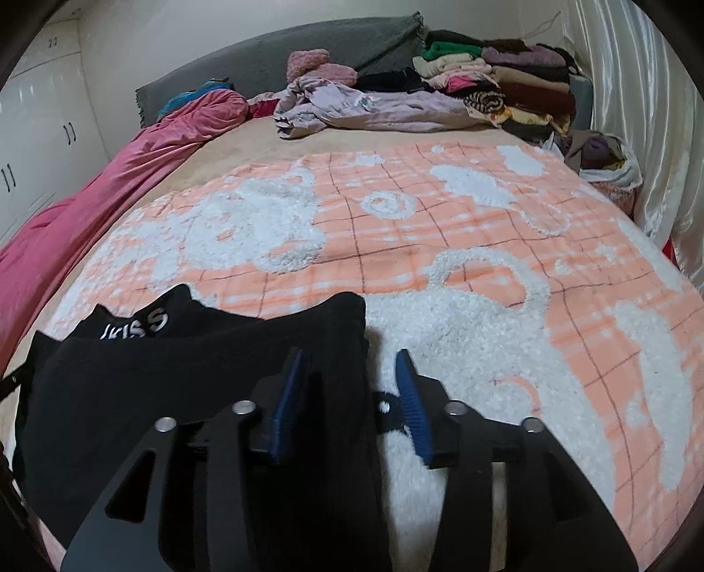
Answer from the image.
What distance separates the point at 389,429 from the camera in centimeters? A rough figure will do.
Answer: 13
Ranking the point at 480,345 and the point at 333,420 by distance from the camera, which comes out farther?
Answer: point at 480,345
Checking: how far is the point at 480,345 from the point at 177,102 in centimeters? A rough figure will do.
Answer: 207
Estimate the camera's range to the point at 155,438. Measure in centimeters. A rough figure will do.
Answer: 5
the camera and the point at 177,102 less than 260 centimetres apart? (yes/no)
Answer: yes
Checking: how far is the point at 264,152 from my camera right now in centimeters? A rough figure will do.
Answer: 57
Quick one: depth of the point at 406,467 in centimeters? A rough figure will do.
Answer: 11
